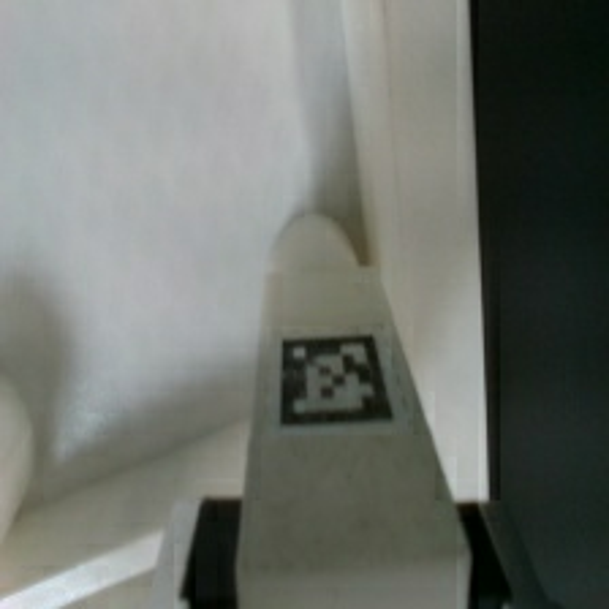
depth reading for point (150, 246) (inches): 5.4
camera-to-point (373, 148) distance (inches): 4.2
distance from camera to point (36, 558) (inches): 5.5
